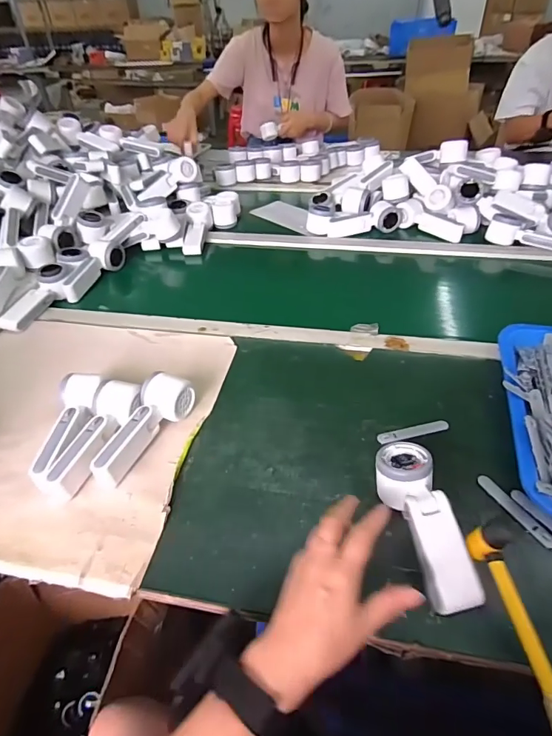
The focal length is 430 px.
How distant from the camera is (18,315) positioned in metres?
0.762

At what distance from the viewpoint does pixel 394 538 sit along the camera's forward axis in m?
0.459

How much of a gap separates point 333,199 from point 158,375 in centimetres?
68.5

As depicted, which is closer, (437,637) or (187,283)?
(437,637)

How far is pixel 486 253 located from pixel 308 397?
59.0cm

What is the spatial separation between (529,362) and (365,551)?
384 mm

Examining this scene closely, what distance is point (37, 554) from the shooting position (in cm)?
46.7

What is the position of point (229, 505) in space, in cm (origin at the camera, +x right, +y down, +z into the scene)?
(-5.4, 15.7, 49.6)

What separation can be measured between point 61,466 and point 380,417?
397 millimetres

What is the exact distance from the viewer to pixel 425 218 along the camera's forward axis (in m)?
0.995

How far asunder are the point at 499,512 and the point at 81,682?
87.2 cm

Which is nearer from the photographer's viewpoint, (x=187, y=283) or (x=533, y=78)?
(x=187, y=283)

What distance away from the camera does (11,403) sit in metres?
0.655

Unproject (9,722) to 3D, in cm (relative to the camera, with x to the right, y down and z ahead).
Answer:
(-47.8, 63.4, 77.7)

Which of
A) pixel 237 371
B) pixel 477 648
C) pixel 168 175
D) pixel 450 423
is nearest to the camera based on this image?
pixel 477 648

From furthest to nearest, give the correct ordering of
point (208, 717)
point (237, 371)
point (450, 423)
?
point (237, 371) > point (450, 423) > point (208, 717)

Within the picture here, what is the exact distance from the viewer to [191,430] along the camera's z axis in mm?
577

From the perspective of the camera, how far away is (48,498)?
0.513m

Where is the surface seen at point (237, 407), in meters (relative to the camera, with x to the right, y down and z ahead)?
(-0.054, 0.055, 0.605)

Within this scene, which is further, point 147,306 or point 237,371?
point 147,306

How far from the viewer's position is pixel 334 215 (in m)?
1.004

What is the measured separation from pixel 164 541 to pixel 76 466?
0.141 metres

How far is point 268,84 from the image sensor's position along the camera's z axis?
5.206 feet
